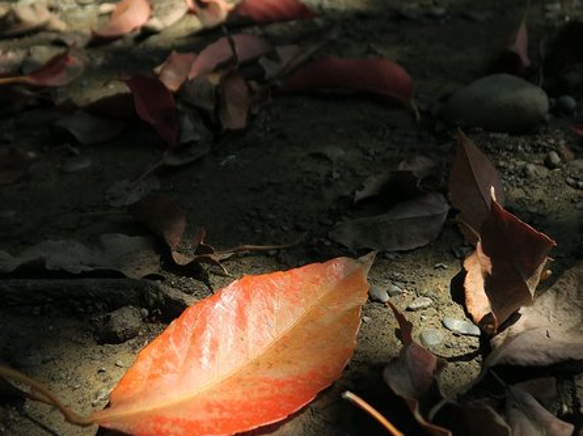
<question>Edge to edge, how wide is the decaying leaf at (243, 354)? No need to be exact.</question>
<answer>3cm</answer>
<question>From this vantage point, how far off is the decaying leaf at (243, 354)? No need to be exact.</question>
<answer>32cm</answer>
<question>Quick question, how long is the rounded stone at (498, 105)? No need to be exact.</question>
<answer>3cm</answer>
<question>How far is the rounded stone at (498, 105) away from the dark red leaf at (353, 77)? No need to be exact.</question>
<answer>5cm</answer>
